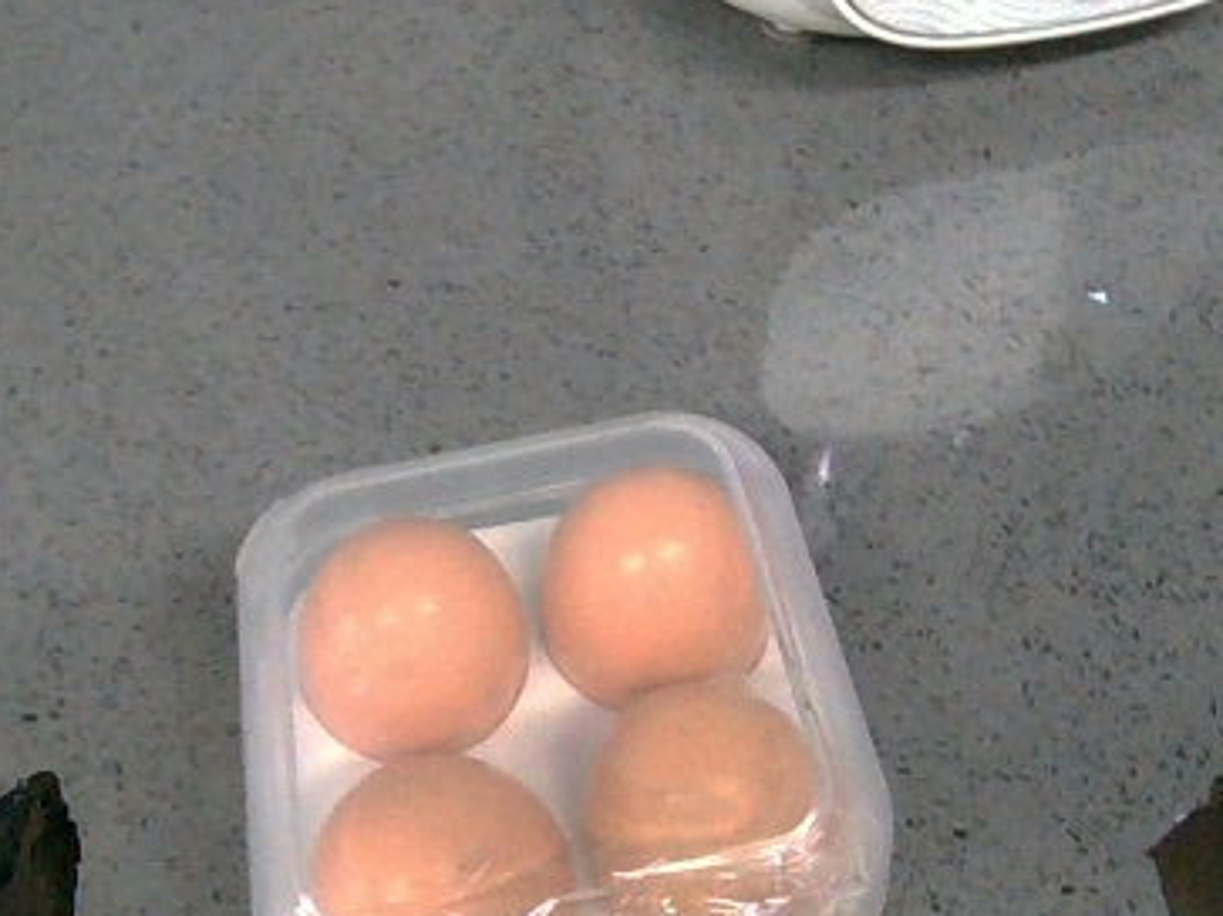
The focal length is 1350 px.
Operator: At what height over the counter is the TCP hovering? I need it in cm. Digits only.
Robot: 15.2
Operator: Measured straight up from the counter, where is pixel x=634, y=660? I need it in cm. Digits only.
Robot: 5.3
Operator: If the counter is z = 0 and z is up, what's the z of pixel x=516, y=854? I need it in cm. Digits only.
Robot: 5.6
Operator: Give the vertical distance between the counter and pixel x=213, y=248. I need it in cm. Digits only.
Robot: 0.0
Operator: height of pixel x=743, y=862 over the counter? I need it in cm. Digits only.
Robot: 5.4
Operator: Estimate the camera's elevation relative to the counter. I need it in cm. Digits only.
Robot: 24.8
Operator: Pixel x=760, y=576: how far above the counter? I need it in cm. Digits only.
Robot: 5.9
